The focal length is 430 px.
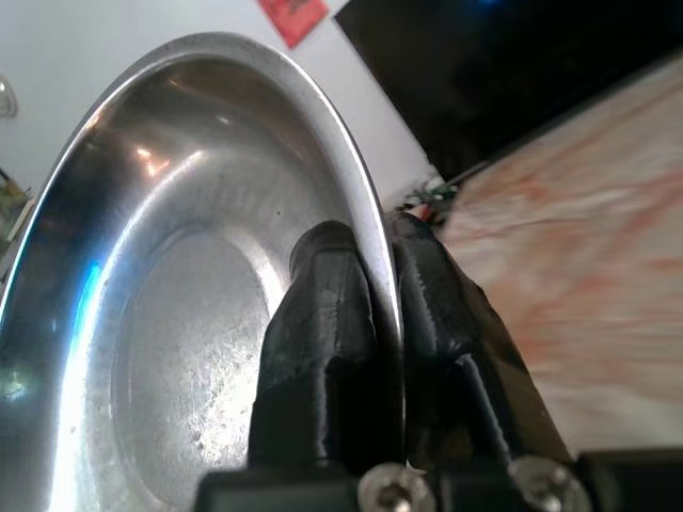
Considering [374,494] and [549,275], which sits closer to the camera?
[374,494]

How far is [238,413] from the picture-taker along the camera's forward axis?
119mm

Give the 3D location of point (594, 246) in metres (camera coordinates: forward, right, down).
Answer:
(0.464, 0.277, -0.006)

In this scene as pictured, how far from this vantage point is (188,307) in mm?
144

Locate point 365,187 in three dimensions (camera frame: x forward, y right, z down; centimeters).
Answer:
(7.7, 0.4, -1.2)

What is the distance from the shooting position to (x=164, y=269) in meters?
0.160

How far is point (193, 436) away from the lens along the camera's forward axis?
0.128 meters

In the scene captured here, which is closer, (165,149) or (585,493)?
(585,493)

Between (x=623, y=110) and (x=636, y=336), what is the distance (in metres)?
0.659

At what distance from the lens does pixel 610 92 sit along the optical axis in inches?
35.39

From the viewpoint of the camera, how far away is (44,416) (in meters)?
0.169

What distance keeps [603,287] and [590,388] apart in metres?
0.132

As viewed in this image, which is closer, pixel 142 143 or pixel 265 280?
pixel 265 280

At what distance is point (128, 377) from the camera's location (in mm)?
160

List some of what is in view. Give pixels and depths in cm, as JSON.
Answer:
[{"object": "plate", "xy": [161, 321], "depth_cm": 15.3}]

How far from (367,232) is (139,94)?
0.379 ft

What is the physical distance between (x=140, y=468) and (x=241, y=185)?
10.1 centimetres

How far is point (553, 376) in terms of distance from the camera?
345 mm
